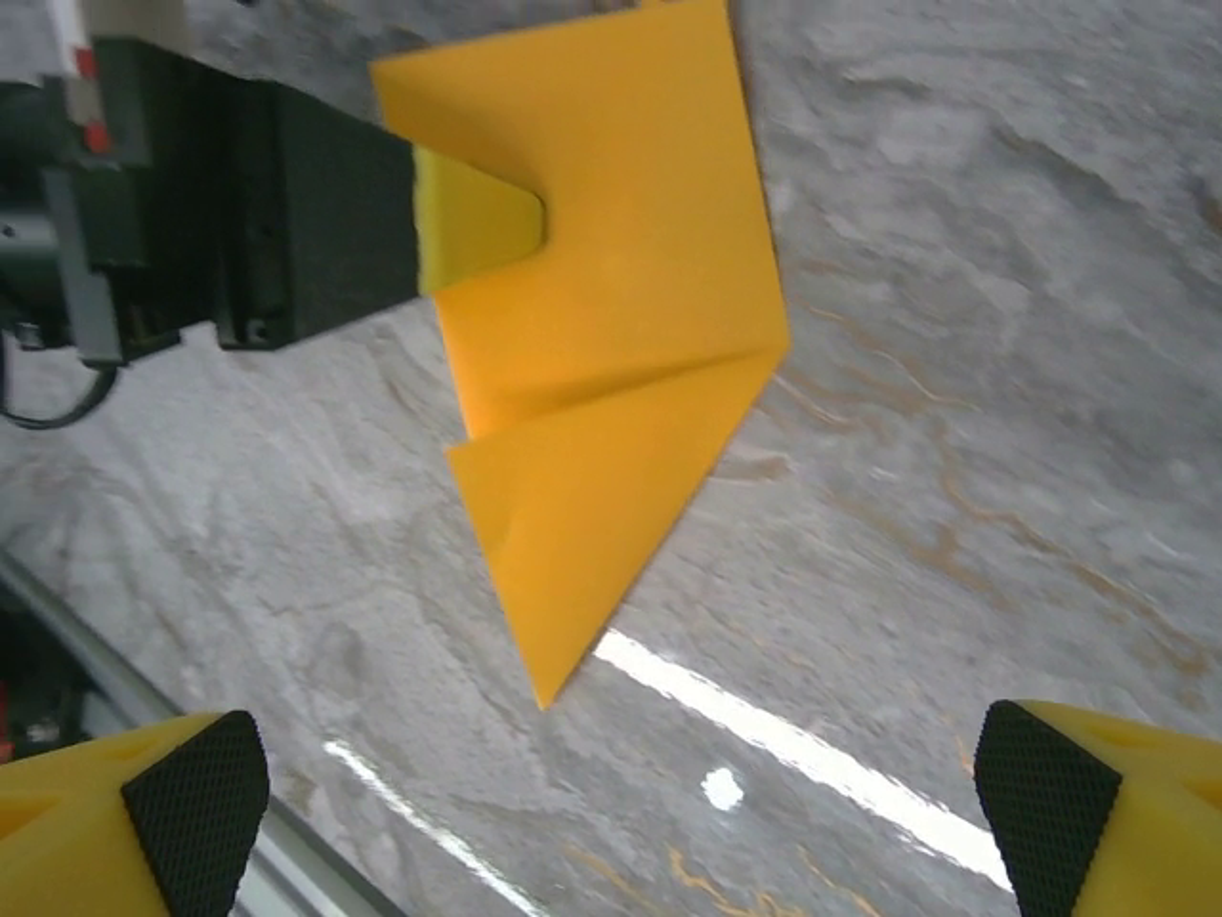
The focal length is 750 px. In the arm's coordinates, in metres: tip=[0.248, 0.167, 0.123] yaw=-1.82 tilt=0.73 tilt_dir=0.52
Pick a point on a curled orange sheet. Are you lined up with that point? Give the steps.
Curled orange sheet: pixel (617, 352)
Where the gripper would land if lowered vertically: (850, 616)
Gap right in the picture ≈ -0.059 m
Gap up in the picture ≈ 0.073 m
Picture right, in the arm's axes = (cos(yaw), sin(yaw)) = (cos(-1.82), sin(-1.82)) = (-0.247, -0.969)
Picture up, in the arm's axes = (-sin(yaw), cos(yaw)) = (0.969, -0.247)
Move = gap right × picture right + gap up × picture up = -0.059 × (-0.247, -0.969) + 0.073 × (0.969, -0.247) = (0.085, 0.039) m
New position = tip + move = (0.248, 0.167) + (0.085, 0.039) = (0.333, 0.206) m
Distance to move = √(0.085² + 0.039²) = 0.094 m
Lined up (within 0.02 m)? 0.094 ≥ 0.02, so no
